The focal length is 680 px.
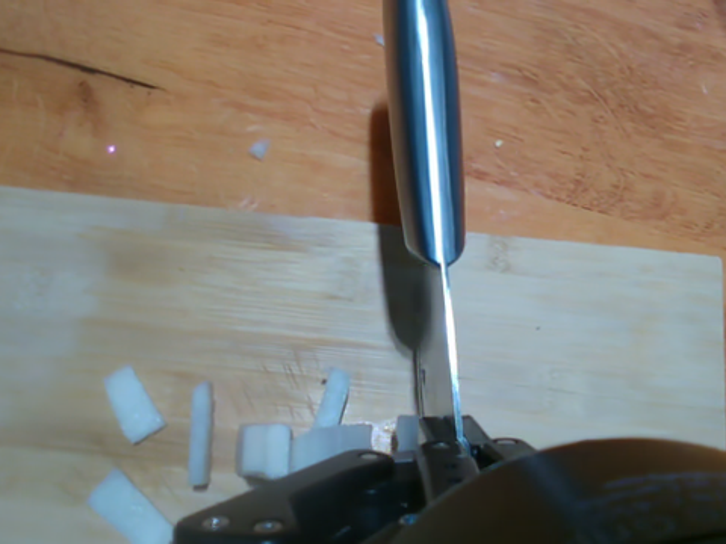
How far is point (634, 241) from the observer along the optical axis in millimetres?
318

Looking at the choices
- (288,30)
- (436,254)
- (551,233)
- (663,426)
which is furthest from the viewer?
(288,30)

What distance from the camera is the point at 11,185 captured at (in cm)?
32.2

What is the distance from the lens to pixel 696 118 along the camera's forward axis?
33.4 centimetres

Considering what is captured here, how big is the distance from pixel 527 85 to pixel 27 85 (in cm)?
24.7

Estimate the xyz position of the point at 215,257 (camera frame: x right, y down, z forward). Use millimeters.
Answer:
(-64, -6, 295)

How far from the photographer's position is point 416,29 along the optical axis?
0.660ft

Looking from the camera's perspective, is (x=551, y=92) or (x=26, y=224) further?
(x=551, y=92)

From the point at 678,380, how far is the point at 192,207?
0.22 meters

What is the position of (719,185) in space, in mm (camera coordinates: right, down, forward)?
(164, -40, 325)

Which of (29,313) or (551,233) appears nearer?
(29,313)

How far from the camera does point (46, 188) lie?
0.32 meters

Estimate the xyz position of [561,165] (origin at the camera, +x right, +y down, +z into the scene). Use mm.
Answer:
(93, -50, 327)

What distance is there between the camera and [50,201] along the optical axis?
30.0 cm

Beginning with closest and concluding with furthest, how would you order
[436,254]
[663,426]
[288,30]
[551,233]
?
[436,254] < [663,426] < [551,233] < [288,30]

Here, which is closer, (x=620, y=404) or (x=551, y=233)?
(x=620, y=404)

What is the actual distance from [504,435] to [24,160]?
0.837 ft

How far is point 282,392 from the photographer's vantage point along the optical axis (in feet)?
0.92

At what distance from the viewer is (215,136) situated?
12.97 inches

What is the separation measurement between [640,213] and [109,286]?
241mm

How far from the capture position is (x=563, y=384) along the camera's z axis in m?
0.28

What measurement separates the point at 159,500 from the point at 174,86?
19.5 centimetres

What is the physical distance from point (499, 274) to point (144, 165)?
17.4 cm
